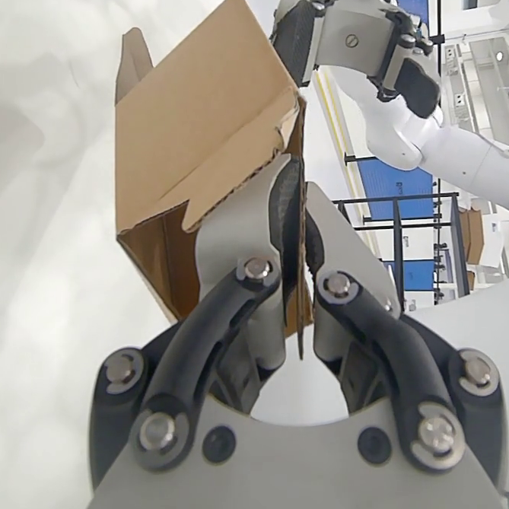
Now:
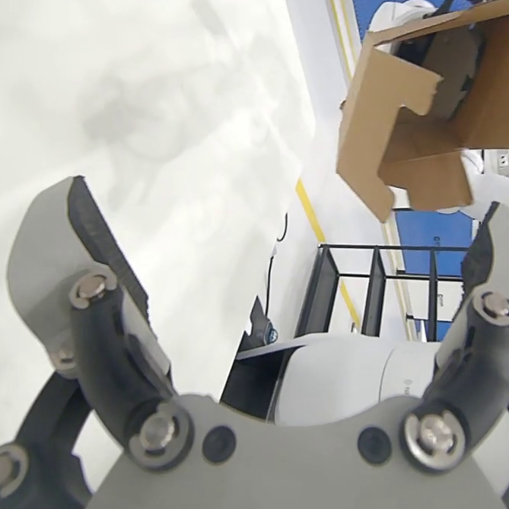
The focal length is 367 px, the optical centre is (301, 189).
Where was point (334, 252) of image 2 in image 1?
hidden
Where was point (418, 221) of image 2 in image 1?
[379, 169]
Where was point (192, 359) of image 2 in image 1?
hidden
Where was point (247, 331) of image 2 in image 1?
hidden
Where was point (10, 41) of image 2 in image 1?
out of view
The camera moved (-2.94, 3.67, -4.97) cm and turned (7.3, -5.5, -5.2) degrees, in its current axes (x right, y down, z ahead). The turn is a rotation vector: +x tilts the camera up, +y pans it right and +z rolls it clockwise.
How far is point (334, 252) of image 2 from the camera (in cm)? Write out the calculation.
Match in image 1: hidden, so can't triangulate
Depth ≈ 258.7 cm
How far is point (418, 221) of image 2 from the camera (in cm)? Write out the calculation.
Match in image 1: (379, 169)
Lens distortion: small
Corrected for the turn = (379, 169) rotated by (-7.3, 5.5, 5.2) degrees = (416, 225)
Shift in y = 225 - 221 = 4 px, too small to triangulate
Depth ≈ 393.9 cm
